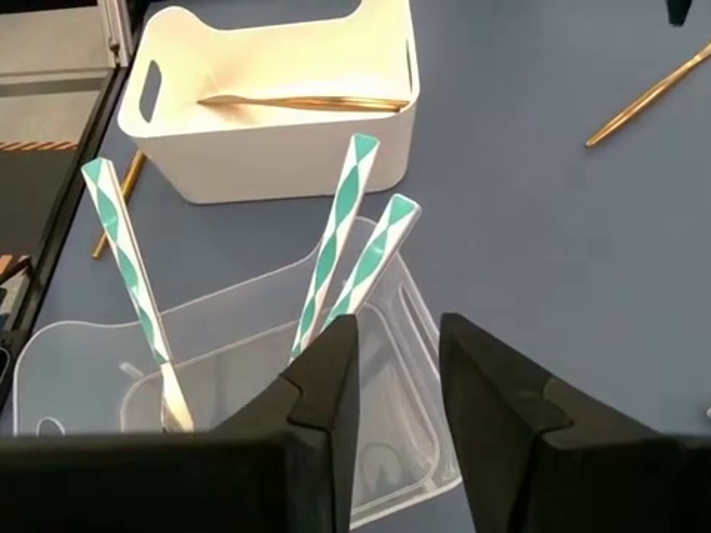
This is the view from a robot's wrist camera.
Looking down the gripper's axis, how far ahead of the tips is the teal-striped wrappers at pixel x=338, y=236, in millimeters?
135 millimeters
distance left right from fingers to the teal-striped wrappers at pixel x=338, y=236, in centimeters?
1.5 centimeters left
